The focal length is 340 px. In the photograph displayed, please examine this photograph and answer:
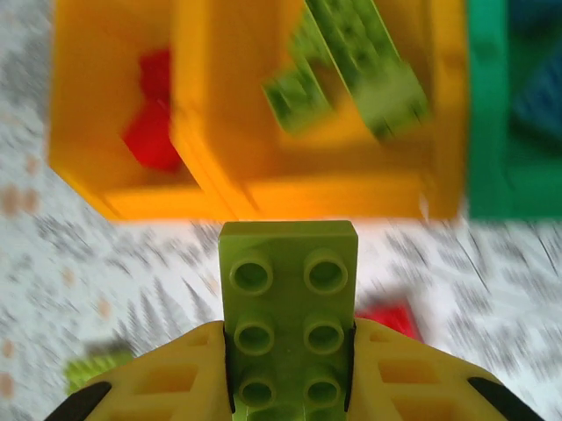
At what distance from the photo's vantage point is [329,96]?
21.5 centimetres

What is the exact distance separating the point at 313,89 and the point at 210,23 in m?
0.067

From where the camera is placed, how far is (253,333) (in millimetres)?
83

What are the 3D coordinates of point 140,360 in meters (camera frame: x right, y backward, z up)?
(-0.030, -0.071, -0.031)

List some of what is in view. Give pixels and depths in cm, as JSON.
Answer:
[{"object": "lime green brick", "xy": [287, 299], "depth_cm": 8.0}, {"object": "green bin", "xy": [492, 158], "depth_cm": 12.4}]

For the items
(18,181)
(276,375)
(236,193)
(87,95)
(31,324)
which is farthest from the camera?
(18,181)

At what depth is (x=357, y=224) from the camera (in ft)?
0.680

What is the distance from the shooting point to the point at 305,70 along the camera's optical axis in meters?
0.202

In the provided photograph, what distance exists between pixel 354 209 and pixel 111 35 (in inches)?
8.82

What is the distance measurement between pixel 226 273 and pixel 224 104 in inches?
4.78

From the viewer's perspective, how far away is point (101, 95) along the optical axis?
24.5 centimetres

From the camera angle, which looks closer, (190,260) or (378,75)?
(378,75)

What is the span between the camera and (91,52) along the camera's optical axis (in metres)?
0.239

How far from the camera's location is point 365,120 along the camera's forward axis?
175 millimetres

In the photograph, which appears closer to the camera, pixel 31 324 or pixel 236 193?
pixel 236 193

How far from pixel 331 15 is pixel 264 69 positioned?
5.1 centimetres

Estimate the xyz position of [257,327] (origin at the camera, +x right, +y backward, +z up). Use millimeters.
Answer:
(-6, -82, -28)

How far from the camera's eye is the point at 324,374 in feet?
0.269
